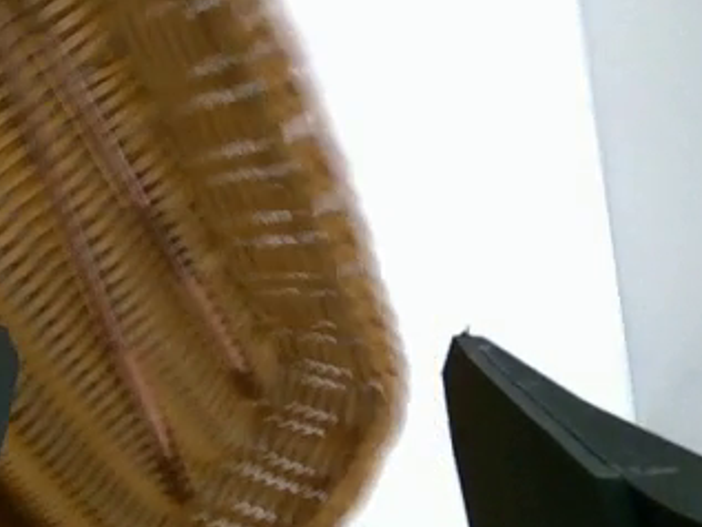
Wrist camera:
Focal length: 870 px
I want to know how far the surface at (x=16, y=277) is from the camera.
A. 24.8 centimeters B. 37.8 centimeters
A. 24.8 centimeters
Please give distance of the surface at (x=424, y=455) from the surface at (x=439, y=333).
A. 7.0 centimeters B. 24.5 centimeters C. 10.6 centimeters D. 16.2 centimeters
A. 7.0 centimeters
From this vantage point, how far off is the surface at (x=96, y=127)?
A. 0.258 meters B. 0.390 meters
A. 0.258 meters
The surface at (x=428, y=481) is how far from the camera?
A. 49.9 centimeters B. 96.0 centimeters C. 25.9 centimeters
A. 49.9 centimeters
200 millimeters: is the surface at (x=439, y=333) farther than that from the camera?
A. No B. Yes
B. Yes
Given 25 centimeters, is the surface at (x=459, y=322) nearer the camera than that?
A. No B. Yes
A. No
